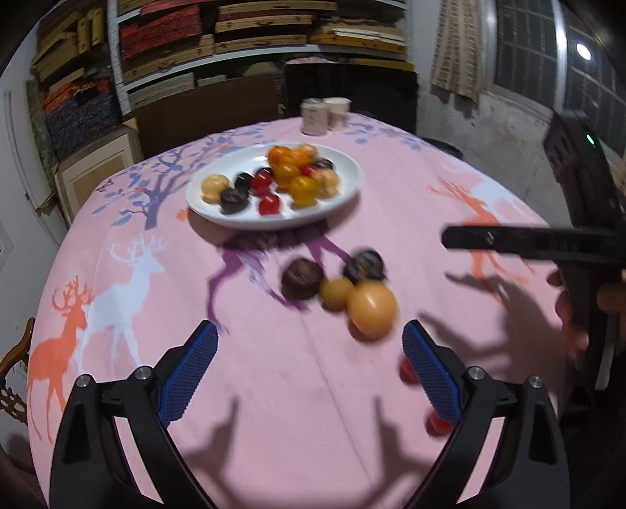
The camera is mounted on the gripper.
* **camera-nearest of the point at column 379, row 109 and the point at column 407, row 176:** point at column 407, row 176
* **the point at column 161, row 237 compared to the point at column 364, row 341, nearer:** point at column 364, row 341
* **range the point at column 379, row 109 to the point at column 161, row 237 (mm):** 1581
* **the point at column 116, row 326 distance from viewpoint (mm):** 186
* **depth at the point at column 240, row 234 (mm):** 286
* **the point at column 148, row 100 depth (from camera) (mm):** 903
